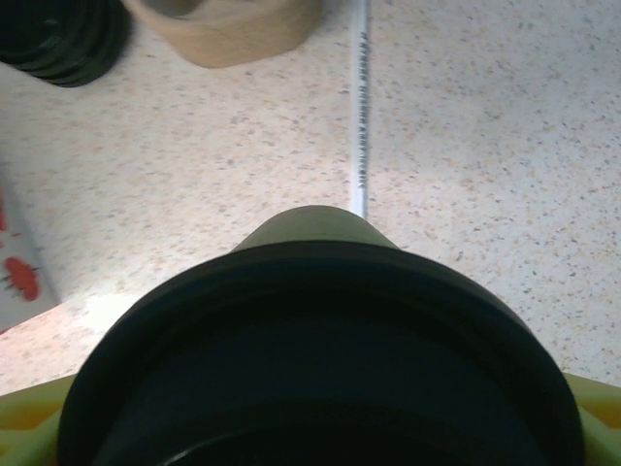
The scene depth at the loose straw at (359, 126) is 11.2 in.
The scene depth at the surface at (391, 127) is 11.2 in.
The scene depth at the takeout coffee at (321, 359) is 1.9 in.
The scene depth at the surface at (414, 131) is 11.1 in.
The scene depth at the surface at (541, 276) is 11.4 in.
The scene depth at the surface at (503, 116) is 10.9 in.
Looking at the surface at (229, 336) and the surface at (405, 111), what sits nearer the lens is the surface at (229, 336).
